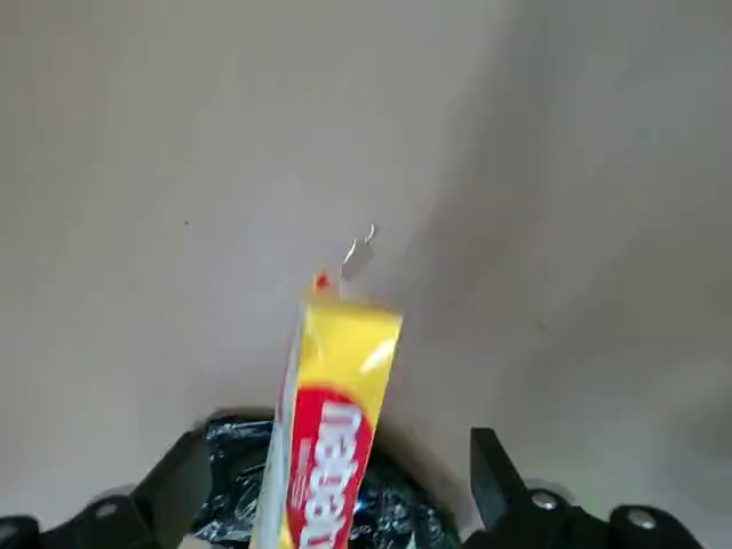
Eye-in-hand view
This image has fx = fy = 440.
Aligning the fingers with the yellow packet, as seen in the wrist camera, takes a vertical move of 1.4 in up.
